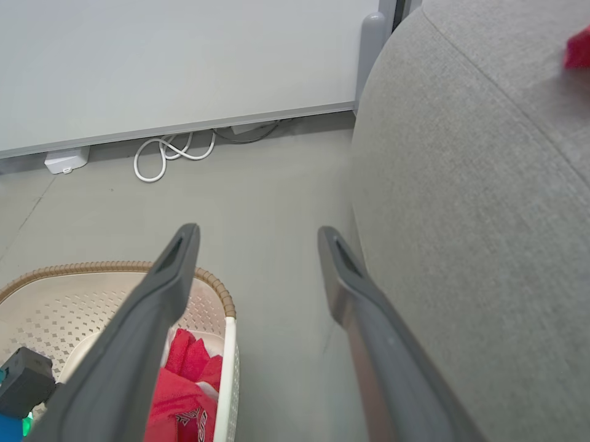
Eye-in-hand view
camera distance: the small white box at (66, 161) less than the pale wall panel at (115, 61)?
No
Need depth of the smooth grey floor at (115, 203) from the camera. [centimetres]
Its depth is about 60.0 centimetres.
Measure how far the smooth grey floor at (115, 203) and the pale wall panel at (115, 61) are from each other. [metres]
Close to 0.280 metres.
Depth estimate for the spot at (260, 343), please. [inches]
It's 16.4 inches away.
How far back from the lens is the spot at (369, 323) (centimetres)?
Close to 7.2 centimetres.
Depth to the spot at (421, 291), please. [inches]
Roughly 7.9 inches.
